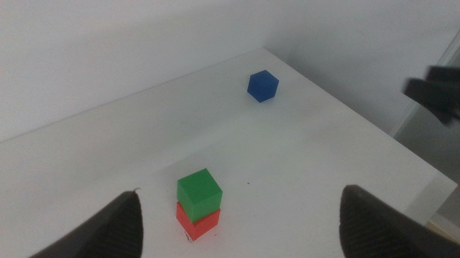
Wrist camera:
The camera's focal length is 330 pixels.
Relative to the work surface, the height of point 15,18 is 23.5 centimetres.
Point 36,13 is 23.5 centimetres above the work surface.
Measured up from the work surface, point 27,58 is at 16.1 centimetres.
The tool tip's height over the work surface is 40.5 centimetres.
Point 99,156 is 0.0 centimetres above the work surface.
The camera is 51.1 centimetres above the work surface.
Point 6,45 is 19.4 centimetres above the work surface.
